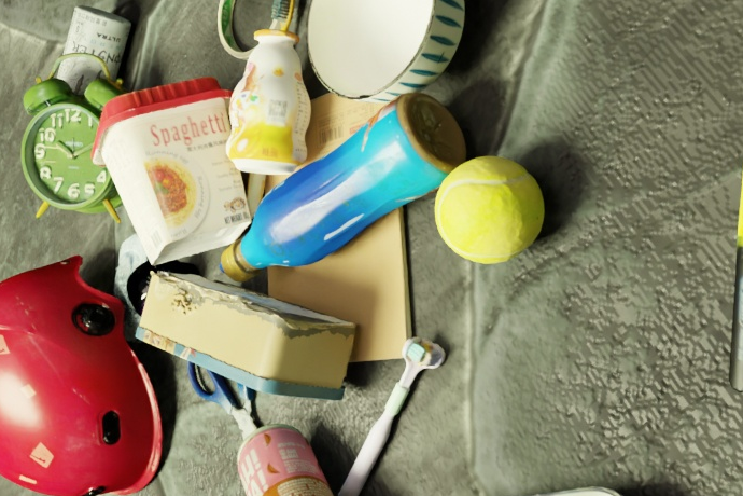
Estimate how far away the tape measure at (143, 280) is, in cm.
87.1
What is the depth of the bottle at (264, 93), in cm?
76.3
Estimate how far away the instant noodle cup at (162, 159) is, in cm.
81.5
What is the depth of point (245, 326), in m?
0.707
